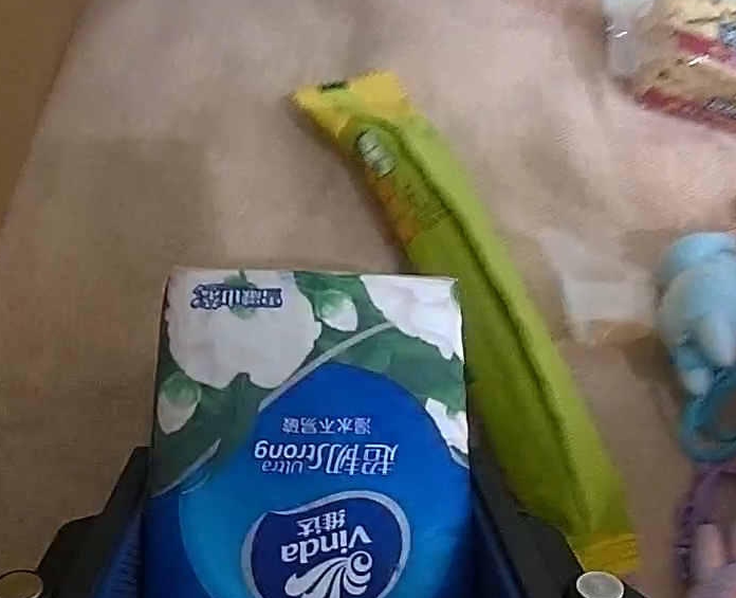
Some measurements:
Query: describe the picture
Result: A gripper has a blue Vinda pack between its jaws over a beige surface, with a long green packet behind it and some small colourful items at the right edge.
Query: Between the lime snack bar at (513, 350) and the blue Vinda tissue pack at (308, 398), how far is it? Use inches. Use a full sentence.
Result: The direct distance between the blue Vinda tissue pack at (308, 398) and the lime snack bar at (513, 350) works out to 2.4 inches.
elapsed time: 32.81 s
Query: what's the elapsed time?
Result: The elapsed time is 32.81 s.
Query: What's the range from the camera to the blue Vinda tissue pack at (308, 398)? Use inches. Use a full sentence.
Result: The camera is separated from the blue Vinda tissue pack at (308, 398) by 4.1 inches.
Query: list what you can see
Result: A blue Vinda pack, a long green and yellow packet, a clear packet with red print, a light blue soft-looking item, a teal ring, a purple item and a pale translucent piece.
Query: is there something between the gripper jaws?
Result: Yes, there's a pack between the jaws.
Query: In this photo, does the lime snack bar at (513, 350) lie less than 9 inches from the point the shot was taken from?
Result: Yes
